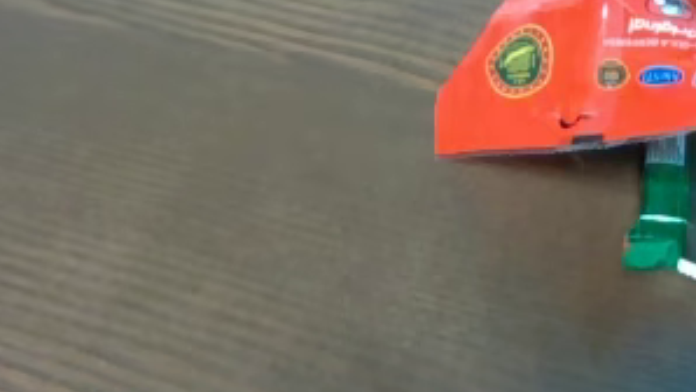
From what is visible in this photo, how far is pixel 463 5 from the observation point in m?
0.363

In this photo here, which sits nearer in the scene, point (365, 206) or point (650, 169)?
point (650, 169)

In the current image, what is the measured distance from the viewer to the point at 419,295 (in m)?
0.259

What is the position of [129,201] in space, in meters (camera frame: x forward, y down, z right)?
(0.300, 0.002, -0.078)

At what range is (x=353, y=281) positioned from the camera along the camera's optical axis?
26.6 centimetres

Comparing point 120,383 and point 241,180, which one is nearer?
point 120,383

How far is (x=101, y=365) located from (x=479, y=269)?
0.124 m

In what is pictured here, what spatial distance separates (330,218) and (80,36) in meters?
0.163

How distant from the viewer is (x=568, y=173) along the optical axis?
28.7 cm

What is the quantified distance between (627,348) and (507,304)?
0.042 meters

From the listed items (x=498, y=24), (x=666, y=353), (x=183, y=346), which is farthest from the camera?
(x=498, y=24)

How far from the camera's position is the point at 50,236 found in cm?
29.3

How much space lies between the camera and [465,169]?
293 mm

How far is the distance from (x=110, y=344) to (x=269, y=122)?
10.7cm

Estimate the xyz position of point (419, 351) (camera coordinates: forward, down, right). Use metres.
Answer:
(0.245, 0.050, 0.023)

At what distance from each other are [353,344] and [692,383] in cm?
10.9

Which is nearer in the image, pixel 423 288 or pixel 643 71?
pixel 643 71

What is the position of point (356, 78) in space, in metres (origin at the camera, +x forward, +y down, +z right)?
(0.334, -0.051, 0.005)

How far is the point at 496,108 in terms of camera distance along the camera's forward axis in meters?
0.270

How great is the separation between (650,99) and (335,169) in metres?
0.124

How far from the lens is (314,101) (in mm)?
327

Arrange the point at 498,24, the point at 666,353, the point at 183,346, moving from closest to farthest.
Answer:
the point at 666,353, the point at 183,346, the point at 498,24

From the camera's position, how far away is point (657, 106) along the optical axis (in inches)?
8.95
